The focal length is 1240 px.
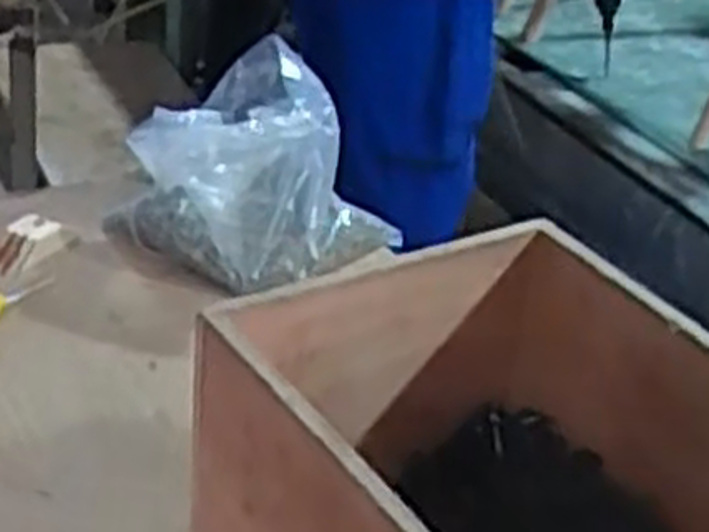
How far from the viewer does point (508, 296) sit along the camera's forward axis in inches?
32.02

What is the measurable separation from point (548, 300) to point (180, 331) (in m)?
0.408

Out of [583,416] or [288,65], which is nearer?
[583,416]

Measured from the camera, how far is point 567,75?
80.74 inches

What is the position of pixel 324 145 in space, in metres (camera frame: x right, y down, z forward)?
(-0.029, -0.116, 1.204)

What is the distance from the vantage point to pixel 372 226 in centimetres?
124.9

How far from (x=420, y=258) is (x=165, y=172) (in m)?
0.470

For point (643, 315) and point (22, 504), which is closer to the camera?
point (643, 315)

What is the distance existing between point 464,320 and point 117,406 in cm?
33.6

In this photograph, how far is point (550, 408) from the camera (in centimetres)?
83.6

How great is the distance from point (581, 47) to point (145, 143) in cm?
110.2

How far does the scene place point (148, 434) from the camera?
974 millimetres

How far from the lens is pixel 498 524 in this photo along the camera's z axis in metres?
0.778

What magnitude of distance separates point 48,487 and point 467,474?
0.314 meters

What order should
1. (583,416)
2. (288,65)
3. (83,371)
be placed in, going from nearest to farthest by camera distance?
(583,416) → (83,371) → (288,65)

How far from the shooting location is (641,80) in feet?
6.551

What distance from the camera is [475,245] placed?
78.4cm

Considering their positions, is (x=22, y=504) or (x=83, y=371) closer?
(x=22, y=504)

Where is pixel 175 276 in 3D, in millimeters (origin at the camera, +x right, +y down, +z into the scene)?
(-175, 11, 1211)

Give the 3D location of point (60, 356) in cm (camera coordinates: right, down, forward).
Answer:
(-25.4, 7.8, 106.9)

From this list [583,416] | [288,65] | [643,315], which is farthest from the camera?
[288,65]

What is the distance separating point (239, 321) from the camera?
0.720m

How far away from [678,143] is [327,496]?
4.186 ft
